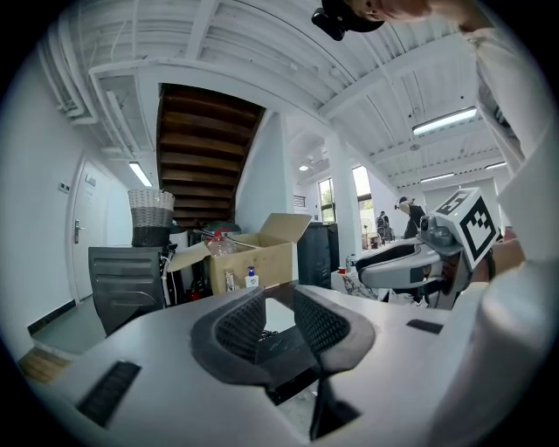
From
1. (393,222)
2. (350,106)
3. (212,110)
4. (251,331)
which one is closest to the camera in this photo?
(251,331)

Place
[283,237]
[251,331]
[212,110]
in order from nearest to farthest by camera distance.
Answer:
1. [251,331]
2. [283,237]
3. [212,110]

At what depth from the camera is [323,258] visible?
5.081 ft

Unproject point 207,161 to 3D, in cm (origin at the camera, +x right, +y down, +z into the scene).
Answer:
(-107.6, -89.6, 170.3)

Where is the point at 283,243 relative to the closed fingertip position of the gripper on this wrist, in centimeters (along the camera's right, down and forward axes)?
(1.5, 11.0, 92.5)

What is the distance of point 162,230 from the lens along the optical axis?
81.4 centimetres

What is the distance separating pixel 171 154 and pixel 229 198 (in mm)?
1238

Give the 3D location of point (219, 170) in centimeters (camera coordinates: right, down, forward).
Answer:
(-96.6, -82.7, 191.2)

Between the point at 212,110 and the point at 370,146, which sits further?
the point at 370,146

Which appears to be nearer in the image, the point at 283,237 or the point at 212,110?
the point at 283,237

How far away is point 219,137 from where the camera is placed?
154.4cm

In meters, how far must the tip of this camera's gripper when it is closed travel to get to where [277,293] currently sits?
0.719

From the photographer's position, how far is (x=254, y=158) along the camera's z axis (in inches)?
74.58

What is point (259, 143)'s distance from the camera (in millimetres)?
1757

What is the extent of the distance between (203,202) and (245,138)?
1390 mm

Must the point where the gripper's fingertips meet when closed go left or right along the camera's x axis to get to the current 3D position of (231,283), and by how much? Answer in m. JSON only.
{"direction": "left", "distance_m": 0.264}

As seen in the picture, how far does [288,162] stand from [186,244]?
158.1 centimetres

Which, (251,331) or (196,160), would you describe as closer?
(251,331)

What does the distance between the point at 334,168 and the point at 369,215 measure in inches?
162.94

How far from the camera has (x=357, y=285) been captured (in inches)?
37.68

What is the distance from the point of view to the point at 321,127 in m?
1.592

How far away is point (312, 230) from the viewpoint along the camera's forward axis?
148.9 centimetres

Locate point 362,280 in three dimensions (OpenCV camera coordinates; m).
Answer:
(0.104, 0.074, 0.143)

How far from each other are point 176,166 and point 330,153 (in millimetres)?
2293

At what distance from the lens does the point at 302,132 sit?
2037mm

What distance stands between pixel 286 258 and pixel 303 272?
0.619 metres

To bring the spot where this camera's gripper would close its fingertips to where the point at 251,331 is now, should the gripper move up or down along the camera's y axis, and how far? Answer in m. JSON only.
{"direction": "down", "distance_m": 0.029}
